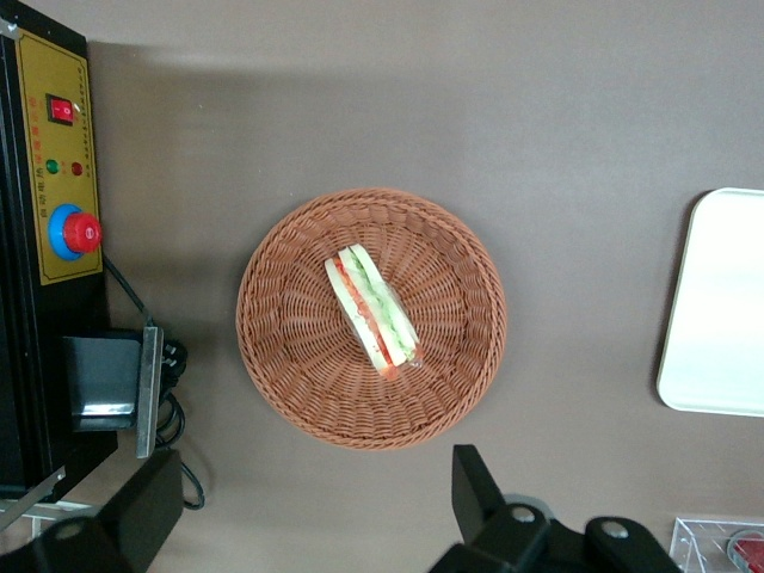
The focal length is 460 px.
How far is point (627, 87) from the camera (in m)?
0.50
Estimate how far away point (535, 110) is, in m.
0.51
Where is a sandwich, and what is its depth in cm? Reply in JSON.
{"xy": [373, 310], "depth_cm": 46.1}
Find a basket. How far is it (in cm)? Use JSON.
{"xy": [299, 358], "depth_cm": 55.6}
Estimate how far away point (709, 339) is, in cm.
54.7
